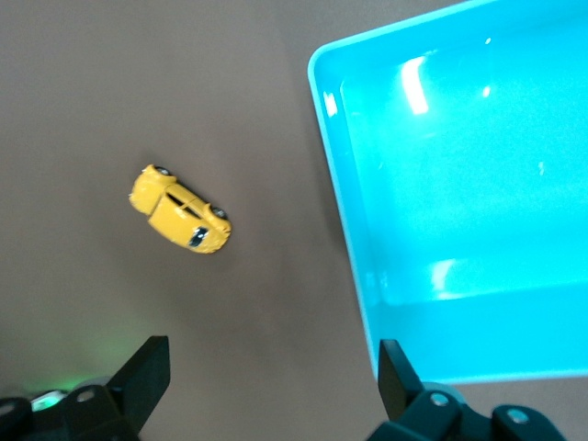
Input: Determine the distance from the teal bin seen at [333, 148] to the point at [33, 356]. I need it in m. A rough figure will do. Leave out the unit.
Output: 0.50
Input: Find the depth of the teal bin seen at [333, 148]. I need it in m. A rough figure will do. Leave out the unit.
Output: 0.24
Input: Depth to the point at [405, 54], please. I need it in m. A rough figure will do. Leave out the unit.
Output: 0.27
Input: Is the point at [210, 107] or the point at [0, 277] the nearer one?
Output: point at [210, 107]
Input: Quick one: the point at [33, 356] nearer the lens than the point at [555, 362]? (Y/N)
Output: N
Input: Which is more close to camera, the point at [463, 394] or the point at [464, 197]?
Output: point at [464, 197]
